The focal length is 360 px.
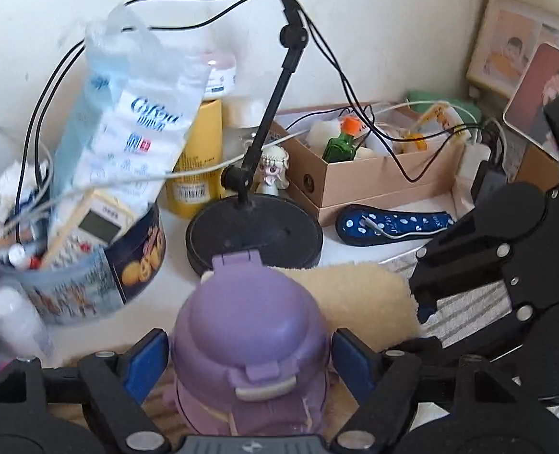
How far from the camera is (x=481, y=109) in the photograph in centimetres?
67.6

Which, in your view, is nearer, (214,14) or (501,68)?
(214,14)

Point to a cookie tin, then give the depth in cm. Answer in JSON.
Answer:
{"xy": [101, 275], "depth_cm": 31.7}

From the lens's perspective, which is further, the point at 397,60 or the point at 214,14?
the point at 397,60

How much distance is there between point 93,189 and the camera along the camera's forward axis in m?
0.294

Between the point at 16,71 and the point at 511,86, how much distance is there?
33.76 inches

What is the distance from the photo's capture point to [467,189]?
0.531 m

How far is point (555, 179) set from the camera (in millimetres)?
483

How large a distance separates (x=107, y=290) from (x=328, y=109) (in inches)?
17.85

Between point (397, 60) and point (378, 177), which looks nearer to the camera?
point (378, 177)

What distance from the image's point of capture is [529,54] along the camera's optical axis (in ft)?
1.737

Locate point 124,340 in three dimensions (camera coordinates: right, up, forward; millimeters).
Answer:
(-155, -114, 325)

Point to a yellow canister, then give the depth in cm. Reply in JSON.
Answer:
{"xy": [199, 155], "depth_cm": 43.1}

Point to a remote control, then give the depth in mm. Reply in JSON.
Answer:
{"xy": [96, 227], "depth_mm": 307}

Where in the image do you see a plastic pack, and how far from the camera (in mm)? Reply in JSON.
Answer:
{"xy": [139, 131], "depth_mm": 295}

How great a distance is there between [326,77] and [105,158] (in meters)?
0.411

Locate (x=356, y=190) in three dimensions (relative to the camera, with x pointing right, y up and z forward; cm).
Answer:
(10.2, 4.9, 47.1)

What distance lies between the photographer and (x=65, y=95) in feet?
1.305

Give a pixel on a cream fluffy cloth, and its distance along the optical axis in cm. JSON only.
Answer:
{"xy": [355, 299], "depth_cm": 17.6}

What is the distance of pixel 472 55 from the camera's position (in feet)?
2.116

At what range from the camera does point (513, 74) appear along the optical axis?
575 millimetres

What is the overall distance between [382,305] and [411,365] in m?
0.084

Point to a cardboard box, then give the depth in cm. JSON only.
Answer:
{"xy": [374, 174], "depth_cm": 46.6}
